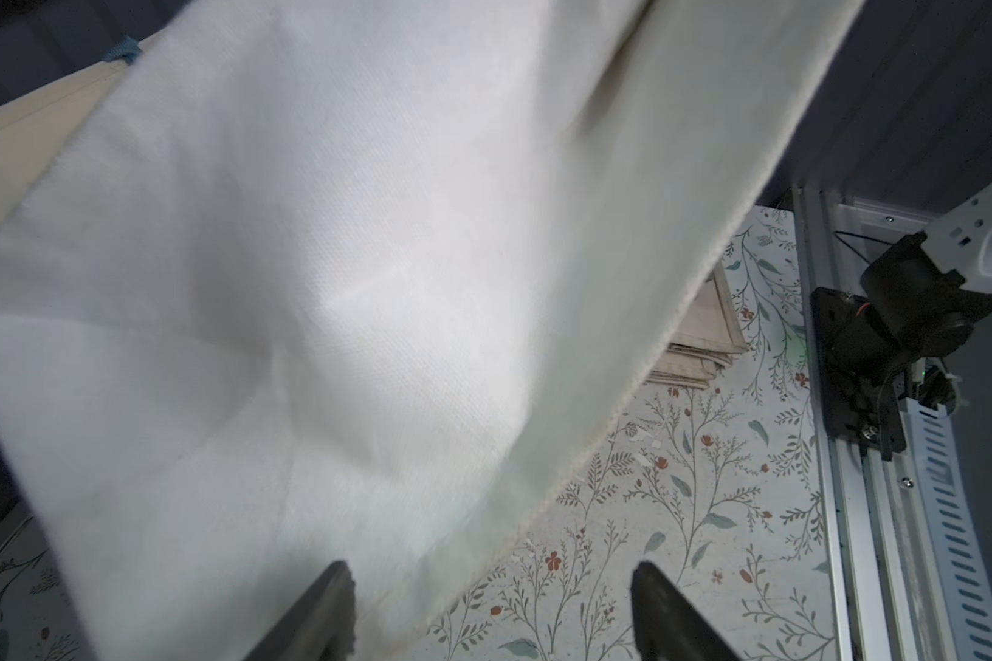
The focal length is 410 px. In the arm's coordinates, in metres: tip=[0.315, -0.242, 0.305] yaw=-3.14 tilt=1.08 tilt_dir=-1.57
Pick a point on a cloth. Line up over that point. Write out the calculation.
Cloth: pixel (301, 322)
Where the gripper would land: (493, 634)
Offset right in the picture ≈ -0.052 m
Offset up in the picture ≈ 0.058 m
Picture right, in the arm's axes = (cos(yaw), sin(yaw)) = (cos(-3.14), sin(-3.14)) = (-1.000, -0.002)
Picture up, in the arm's axes = (-sin(yaw), cos(yaw)) = (0.002, -1.000)
Move = offset right × picture right + offset up × picture up = -0.052 × (-1.000, -0.002) + 0.058 × (0.002, -1.000) = (0.052, -0.058) m
Goal = tip + move = (0.315, -0.242) + (0.052, -0.058) = (0.367, -0.300) m
Distance to move = √(0.052² + (-0.058)²) = 0.078 m
Lined up to begin with (within 0.02 m)? 0.078 ≥ 0.02, so no
